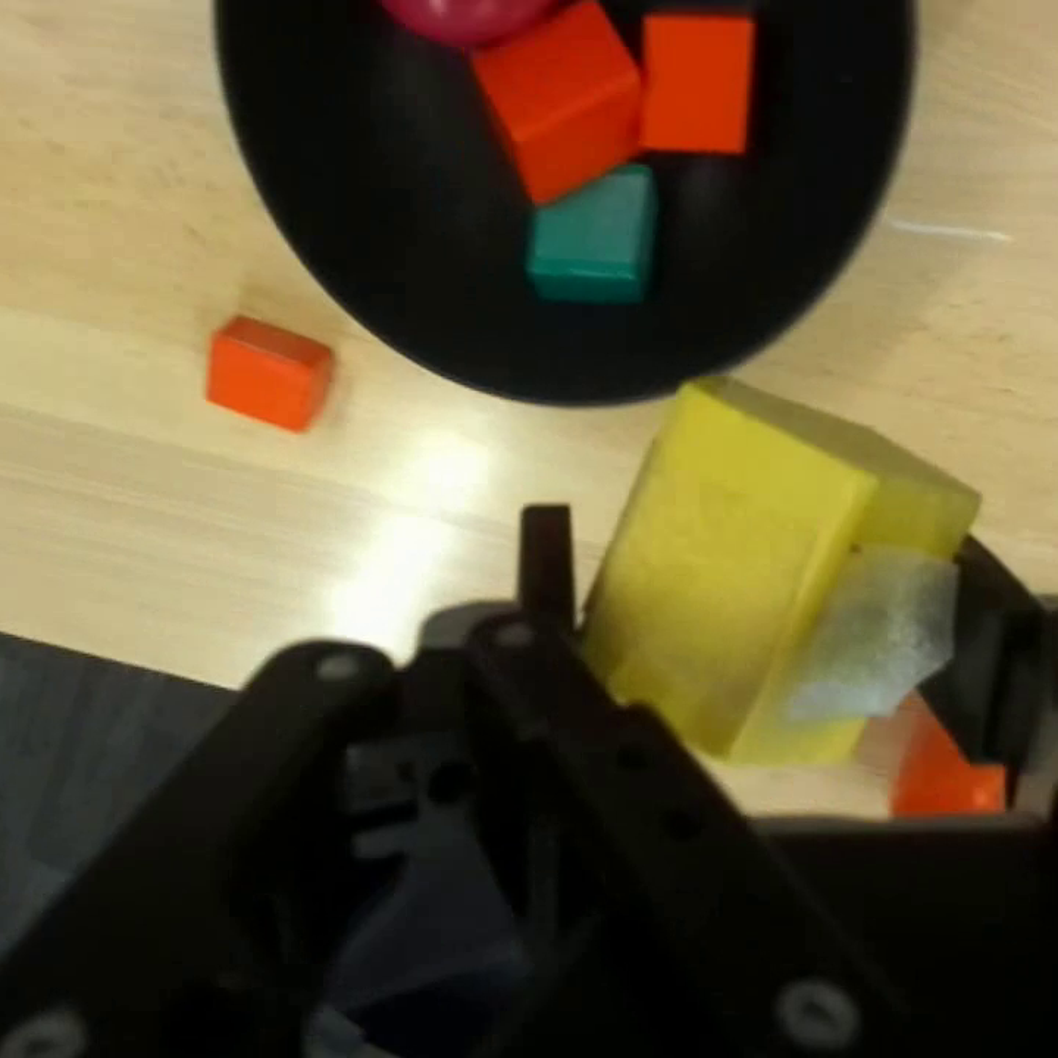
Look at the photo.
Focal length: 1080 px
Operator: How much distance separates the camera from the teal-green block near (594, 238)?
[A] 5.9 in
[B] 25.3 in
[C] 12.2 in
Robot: C
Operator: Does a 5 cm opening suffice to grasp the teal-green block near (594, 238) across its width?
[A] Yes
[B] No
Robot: A
